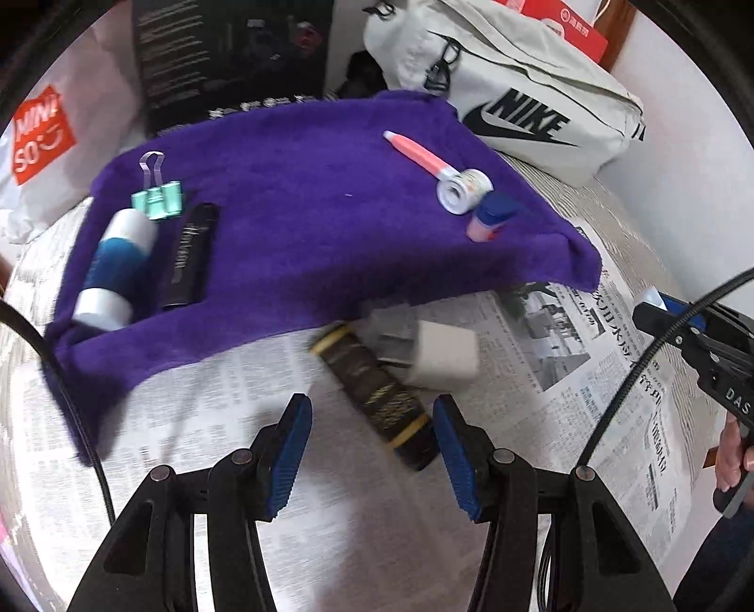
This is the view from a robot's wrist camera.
(1) The dark gold-banded tube near 377,396 — real length? Reply in plain English.
Solution: I'd put the dark gold-banded tube near 377,396 at 7.8 centimeters.
(2) Would you mind estimating how wide the dark gold-banded tube near 377,396 is? Reply in plain English.
Solution: About 2.3 centimeters.
(3) In this image, which is closer: the pink pen near 417,153 or the green binder clip near 158,200? Reply in plain English.
Solution: The nearer one is the green binder clip.
(4) how far away is the newspaper near 226,405 from the camera in this shot
Reply in plain English.
Solution: Around 12.2 centimeters.
(5) Order the white charger near 443,358 and the purple towel near 307,226 by distance to the camera: which is closest? Reply in plain English.
Solution: Should be the white charger.
(6) Which one is more distant from the lens: the dark gold-banded tube near 377,396 or the tape roll near 462,189? Reply in plain English.
Solution: The more distant is the tape roll.
